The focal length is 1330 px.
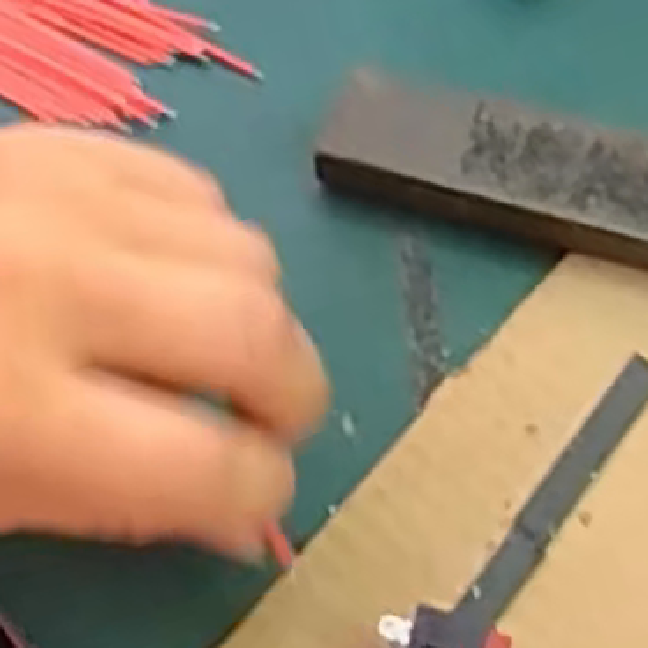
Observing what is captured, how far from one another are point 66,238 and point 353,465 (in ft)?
0.312

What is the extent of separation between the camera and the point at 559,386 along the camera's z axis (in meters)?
0.303

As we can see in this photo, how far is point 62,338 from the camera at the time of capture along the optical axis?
8.95 inches

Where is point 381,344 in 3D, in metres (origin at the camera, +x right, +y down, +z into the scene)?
(0.014, 0.005, 0.312)

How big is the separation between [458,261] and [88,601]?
11.6 centimetres

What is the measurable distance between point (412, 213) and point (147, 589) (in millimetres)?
108

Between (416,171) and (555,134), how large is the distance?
0.112 ft

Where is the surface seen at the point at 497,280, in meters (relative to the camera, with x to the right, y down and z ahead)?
(0.042, -0.010, 0.318)

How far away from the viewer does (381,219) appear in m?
0.326

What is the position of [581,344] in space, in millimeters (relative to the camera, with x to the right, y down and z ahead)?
(60, 5, 307)

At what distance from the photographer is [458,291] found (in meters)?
0.317

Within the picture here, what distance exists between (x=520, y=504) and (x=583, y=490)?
0.047ft

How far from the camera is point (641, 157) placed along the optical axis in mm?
310

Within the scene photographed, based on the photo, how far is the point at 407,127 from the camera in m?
0.315

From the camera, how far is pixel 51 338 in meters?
0.227

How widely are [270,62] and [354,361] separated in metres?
0.088

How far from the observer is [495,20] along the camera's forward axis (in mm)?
349

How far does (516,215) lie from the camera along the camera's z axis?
1.018 ft
